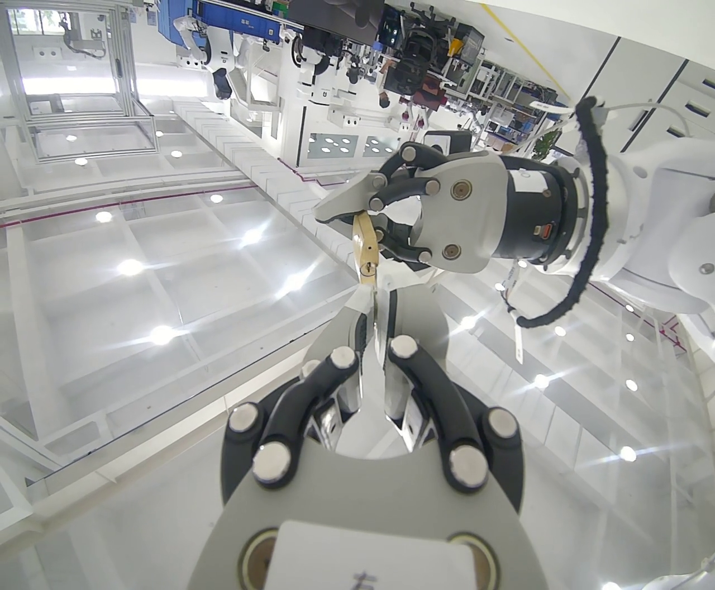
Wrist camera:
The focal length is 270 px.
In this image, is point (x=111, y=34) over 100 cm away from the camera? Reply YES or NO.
YES
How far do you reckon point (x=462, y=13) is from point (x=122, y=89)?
roughly 376.8 cm
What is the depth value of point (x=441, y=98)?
Somewhere near 414.7 cm.
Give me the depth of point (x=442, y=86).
Estimated at 402.4 cm.
